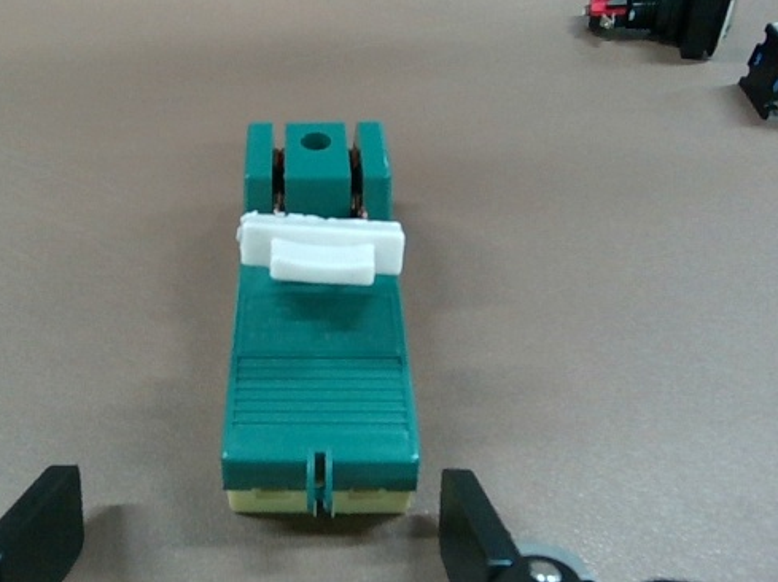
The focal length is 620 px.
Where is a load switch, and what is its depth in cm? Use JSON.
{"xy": [318, 360], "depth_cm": 14.6}
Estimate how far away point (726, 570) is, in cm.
13.9
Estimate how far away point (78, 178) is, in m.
0.243
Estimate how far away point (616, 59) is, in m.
0.303
